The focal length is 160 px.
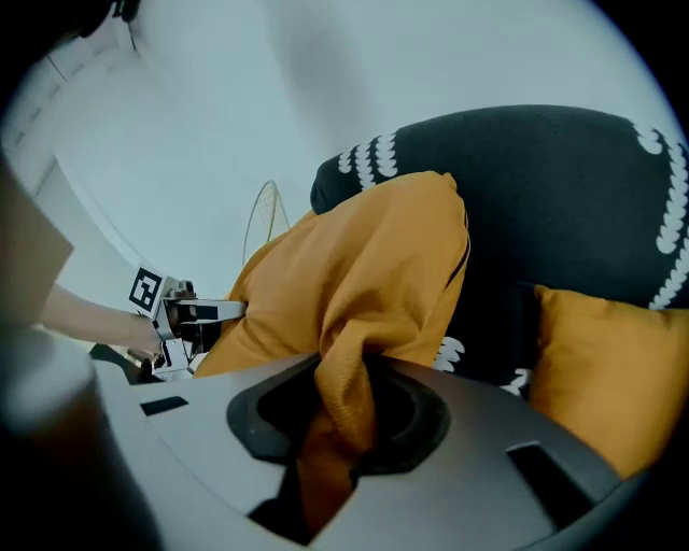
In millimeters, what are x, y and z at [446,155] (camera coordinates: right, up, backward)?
(183, 201, -222)

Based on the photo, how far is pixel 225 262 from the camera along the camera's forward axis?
1.087 metres

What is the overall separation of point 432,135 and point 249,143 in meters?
0.817

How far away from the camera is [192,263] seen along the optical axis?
37.12 inches

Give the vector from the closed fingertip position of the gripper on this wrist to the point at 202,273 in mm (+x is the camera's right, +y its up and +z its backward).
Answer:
(-1036, 24, -899)

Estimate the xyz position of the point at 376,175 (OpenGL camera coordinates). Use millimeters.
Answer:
(80, 219, -344)

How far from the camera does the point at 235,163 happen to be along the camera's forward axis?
80.1cm

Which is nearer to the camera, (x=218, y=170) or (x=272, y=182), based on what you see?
(x=272, y=182)

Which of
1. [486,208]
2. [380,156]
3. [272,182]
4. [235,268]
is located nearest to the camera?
[486,208]

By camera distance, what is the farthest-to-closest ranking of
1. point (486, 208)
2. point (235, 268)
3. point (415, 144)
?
point (235, 268) > point (415, 144) > point (486, 208)

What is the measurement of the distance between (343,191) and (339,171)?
0.056 meters

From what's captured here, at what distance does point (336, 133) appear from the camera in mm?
393

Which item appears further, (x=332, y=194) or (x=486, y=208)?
(x=332, y=194)

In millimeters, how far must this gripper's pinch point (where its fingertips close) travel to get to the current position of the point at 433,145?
348

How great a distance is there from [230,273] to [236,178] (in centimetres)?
71.3

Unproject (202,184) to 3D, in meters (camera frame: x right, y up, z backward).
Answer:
(-0.949, 0.585, -0.834)

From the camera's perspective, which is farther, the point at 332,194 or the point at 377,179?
the point at 332,194

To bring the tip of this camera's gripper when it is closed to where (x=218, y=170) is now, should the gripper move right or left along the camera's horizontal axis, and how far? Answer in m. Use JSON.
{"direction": "left", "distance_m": 0.849}

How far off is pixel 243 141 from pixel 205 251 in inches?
31.52

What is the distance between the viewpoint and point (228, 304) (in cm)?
20.1

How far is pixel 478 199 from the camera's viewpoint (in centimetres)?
21.6

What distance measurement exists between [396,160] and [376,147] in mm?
62

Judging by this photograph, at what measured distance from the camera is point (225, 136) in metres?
0.646

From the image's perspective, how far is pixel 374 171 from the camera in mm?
342

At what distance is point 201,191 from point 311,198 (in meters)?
0.938

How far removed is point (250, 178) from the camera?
83.0cm
